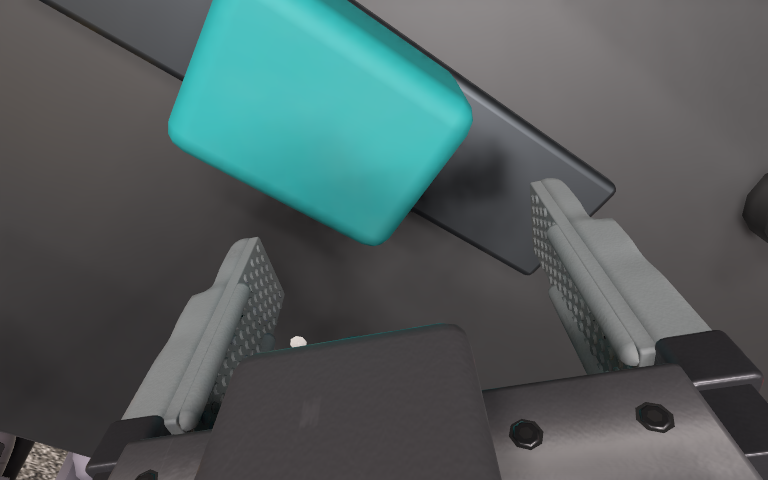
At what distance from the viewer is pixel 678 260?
0.753ft

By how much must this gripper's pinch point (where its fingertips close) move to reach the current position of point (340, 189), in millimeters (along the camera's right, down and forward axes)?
(-19, -17, -20)

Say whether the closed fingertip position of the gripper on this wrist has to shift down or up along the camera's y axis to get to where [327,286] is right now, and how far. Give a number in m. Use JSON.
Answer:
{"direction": "down", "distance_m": 0.025}

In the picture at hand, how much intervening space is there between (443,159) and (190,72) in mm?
76

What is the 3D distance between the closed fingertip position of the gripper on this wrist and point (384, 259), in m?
0.071

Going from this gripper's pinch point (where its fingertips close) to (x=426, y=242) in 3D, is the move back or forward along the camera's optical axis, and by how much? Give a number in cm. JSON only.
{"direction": "forward", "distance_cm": 6.5}

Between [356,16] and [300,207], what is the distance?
6.0 centimetres

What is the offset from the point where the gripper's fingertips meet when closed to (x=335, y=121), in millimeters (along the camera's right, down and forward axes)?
(-19, -35, -32)

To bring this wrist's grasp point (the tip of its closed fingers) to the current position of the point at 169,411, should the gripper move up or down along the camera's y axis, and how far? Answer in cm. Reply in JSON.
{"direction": "down", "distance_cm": 3.7}

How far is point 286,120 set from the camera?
0.126 meters

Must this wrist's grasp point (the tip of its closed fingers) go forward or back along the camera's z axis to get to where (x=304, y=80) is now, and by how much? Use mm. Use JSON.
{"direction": "back", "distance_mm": 38}

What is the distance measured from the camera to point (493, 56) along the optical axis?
0.573 ft

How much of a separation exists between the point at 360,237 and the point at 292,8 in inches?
2.79

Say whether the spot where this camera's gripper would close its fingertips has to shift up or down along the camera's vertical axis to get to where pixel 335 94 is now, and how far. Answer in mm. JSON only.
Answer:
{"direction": "up", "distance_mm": 41}

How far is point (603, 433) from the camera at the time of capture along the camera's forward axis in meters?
0.061

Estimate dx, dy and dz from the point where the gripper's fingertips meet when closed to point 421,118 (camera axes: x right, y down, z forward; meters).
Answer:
(0.006, -0.036, -0.033)

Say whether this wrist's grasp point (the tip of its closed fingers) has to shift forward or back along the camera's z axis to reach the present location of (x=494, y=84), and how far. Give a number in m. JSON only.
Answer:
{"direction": "forward", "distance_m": 0.022}

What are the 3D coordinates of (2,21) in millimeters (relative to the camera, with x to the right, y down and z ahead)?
(-146, -84, 168)

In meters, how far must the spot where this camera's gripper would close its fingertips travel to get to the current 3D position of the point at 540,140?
0.077

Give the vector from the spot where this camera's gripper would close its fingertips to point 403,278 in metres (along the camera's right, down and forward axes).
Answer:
(0.006, 0.020, 0.078)
